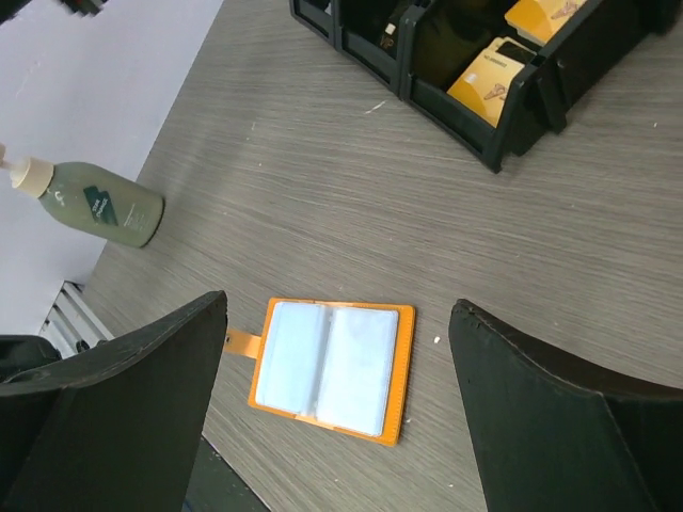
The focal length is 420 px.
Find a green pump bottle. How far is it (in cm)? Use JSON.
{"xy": [89, 197], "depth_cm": 51.1}
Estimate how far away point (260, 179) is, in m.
0.49
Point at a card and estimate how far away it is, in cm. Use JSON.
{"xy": [482, 85], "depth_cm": 34.2}
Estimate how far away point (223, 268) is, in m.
0.48
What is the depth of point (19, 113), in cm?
60.1
